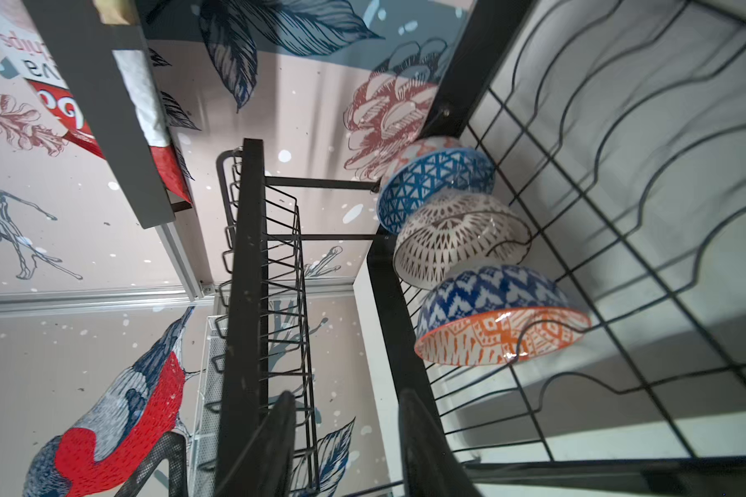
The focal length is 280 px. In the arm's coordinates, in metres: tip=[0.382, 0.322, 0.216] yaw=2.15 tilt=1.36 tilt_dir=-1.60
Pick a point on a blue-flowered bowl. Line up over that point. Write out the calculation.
Blue-flowered bowl: pixel (451, 168)
Spot straight below the gripper: (702, 368)
Offset right in the image ≈ -0.107 m
Offset up in the image ≈ 0.132 m
Image right, in the arm's axes = (cos(yaw), sin(yaw)) = (cos(2.15), sin(2.15)) = (-0.547, 0.837)
Image up, in the arm's axes = (-sin(yaw), cos(yaw)) = (-0.837, -0.547)
Move = offset right × image right + offset up × image up = -0.107 × (-0.547, 0.837) + 0.132 × (-0.837, -0.547) = (-0.052, -0.162) m
Target = tip + move = (0.382, 0.322) + (-0.052, -0.162) = (0.330, 0.160) m
Distance to move = √((-0.052)² + (-0.162)²) = 0.170 m
Lined up already (within 0.02 m)? 0.170 ≥ 0.02, so no
